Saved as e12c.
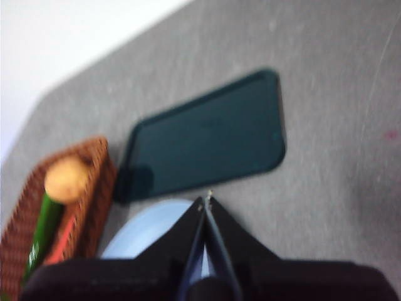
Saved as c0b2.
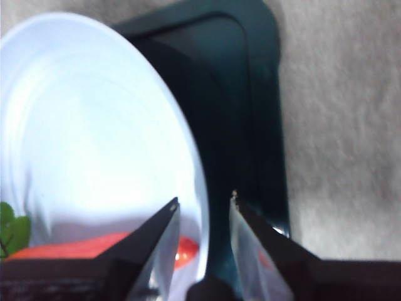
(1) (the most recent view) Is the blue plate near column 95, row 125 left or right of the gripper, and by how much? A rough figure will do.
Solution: 7 centimeters to the left.
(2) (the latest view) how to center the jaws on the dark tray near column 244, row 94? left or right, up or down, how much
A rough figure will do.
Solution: 2 centimeters to the right and 5 centimeters up.
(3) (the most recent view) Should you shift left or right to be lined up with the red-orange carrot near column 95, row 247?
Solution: Left.
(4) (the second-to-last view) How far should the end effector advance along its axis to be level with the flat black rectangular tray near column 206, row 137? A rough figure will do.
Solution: 25 centimeters.
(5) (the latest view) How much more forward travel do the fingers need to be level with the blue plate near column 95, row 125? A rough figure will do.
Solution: 6 centimeters.
